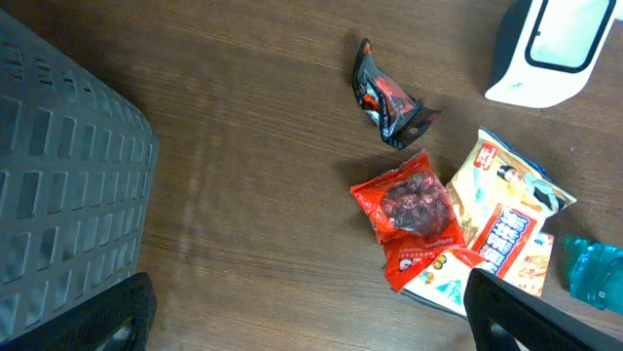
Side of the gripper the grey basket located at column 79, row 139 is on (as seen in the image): left
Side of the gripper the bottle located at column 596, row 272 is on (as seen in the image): right
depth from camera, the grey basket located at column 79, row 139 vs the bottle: closer
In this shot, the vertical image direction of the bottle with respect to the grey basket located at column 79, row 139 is down.
